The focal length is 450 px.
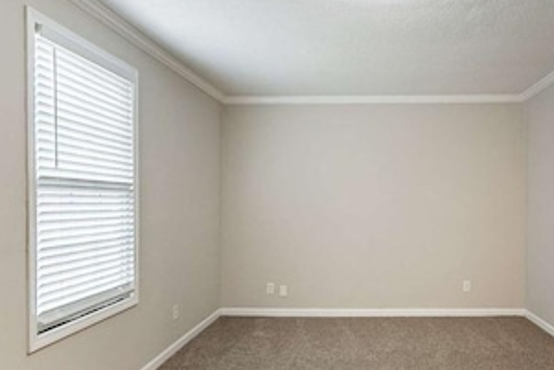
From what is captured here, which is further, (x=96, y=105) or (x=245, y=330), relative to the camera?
(x=245, y=330)

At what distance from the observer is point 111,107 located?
3249 millimetres

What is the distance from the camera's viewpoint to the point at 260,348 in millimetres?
3938

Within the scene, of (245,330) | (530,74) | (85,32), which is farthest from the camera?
(245,330)

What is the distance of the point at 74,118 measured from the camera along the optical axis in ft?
9.43

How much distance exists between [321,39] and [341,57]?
1.41ft

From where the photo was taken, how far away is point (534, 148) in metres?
4.22

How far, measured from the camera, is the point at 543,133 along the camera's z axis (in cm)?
401

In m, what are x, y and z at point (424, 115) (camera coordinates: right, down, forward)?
(1.68, -0.78, 4.78)

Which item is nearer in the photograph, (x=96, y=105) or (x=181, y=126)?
(x=96, y=105)

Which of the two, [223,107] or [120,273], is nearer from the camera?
[120,273]

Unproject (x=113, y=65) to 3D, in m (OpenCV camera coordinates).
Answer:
(-0.97, -0.75, 3.24)

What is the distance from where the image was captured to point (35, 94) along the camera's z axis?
2.57 meters

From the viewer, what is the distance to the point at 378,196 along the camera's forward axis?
4.85 meters

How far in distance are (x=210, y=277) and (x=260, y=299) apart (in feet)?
2.04

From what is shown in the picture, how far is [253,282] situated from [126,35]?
9.25ft

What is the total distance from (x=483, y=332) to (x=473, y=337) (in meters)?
0.21

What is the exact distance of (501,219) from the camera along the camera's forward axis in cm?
454

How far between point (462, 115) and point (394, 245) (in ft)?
5.42

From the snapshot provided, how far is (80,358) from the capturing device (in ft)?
9.18

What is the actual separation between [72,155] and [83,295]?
803mm

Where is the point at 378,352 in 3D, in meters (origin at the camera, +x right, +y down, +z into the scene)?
(0.89, 1.43, 3.63)

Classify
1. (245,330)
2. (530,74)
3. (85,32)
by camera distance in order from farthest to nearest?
(245,330)
(530,74)
(85,32)
